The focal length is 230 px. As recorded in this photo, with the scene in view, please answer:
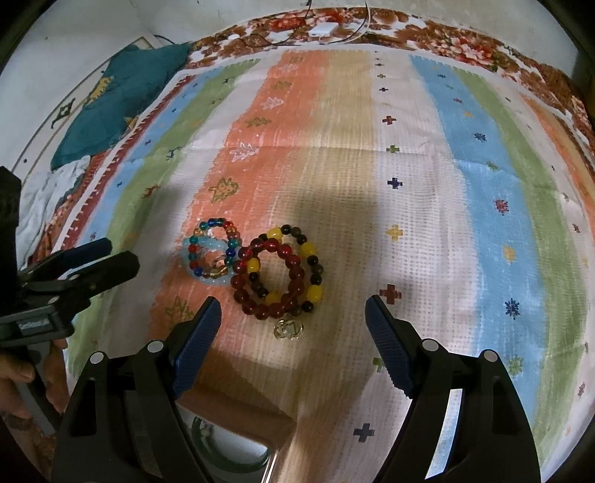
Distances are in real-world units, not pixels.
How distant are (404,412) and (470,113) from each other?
1.396 feet

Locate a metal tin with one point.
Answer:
[242, 457]

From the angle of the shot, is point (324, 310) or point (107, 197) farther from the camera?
point (107, 197)

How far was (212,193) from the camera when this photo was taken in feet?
0.851

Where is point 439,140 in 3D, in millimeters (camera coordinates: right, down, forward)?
(187, -135, 234)

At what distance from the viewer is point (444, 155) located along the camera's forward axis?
221 millimetres

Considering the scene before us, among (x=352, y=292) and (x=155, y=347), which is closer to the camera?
(x=155, y=347)

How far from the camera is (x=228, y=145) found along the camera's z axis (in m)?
0.297

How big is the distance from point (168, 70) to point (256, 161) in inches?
26.81

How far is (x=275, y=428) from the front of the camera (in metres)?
0.120

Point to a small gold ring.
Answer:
(289,330)

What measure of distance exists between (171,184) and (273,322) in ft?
0.796

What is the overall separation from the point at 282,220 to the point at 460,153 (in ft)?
0.793

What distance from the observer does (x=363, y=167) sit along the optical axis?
0.772 ft

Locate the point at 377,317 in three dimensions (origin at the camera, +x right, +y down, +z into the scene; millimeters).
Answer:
(38, 35, 99)

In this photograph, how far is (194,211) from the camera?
0.829 ft

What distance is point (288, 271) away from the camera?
0.658ft

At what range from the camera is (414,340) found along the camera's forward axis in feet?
0.252

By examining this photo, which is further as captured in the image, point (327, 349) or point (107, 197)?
point (107, 197)

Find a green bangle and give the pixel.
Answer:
(223, 459)
